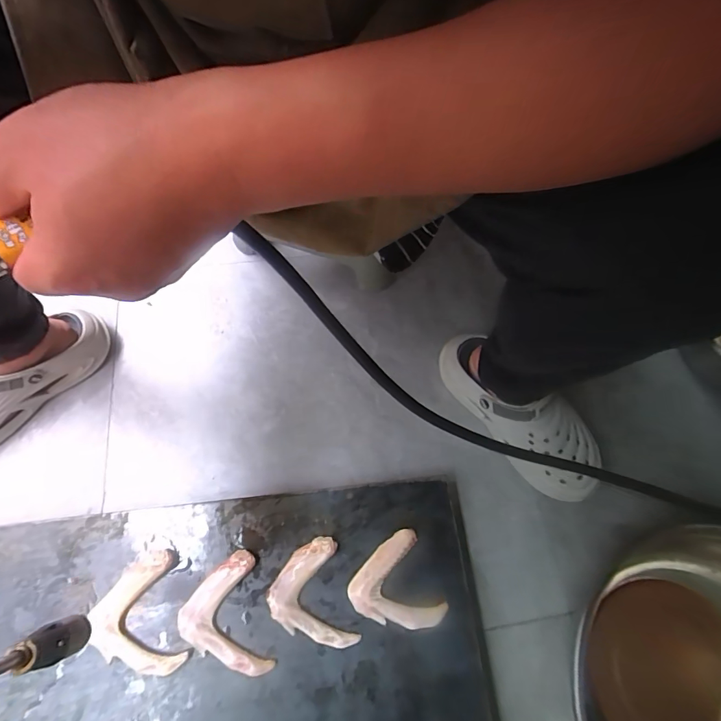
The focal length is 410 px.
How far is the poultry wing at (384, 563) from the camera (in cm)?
46.8
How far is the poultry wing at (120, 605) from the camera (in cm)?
44.2
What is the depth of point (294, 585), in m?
0.452
